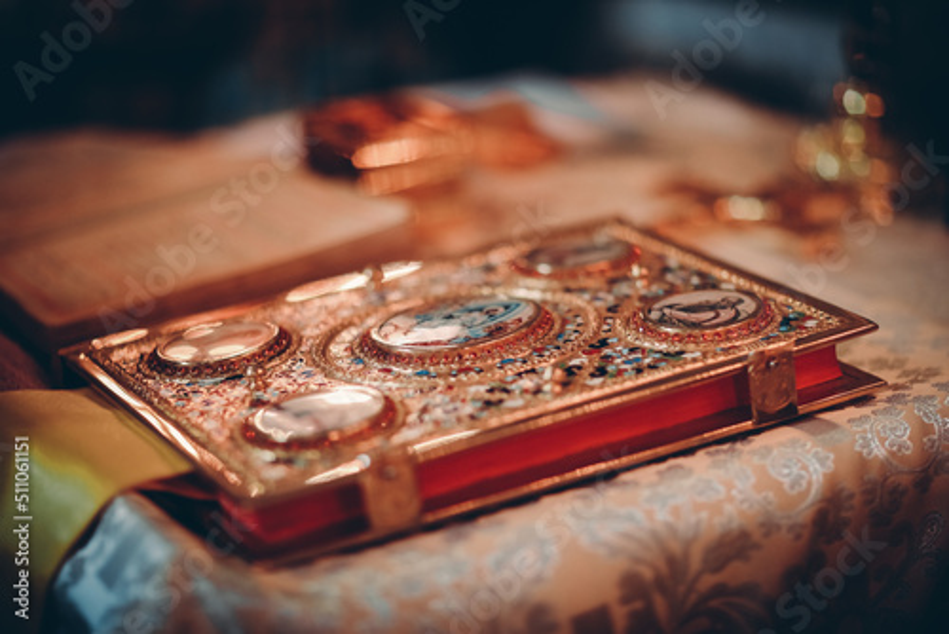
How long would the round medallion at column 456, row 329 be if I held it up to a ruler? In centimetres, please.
around 8.4 cm
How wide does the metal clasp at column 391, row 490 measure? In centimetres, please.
roughly 2.1 cm
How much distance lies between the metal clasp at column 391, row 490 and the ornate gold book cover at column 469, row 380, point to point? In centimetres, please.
The distance is about 7.3 cm.
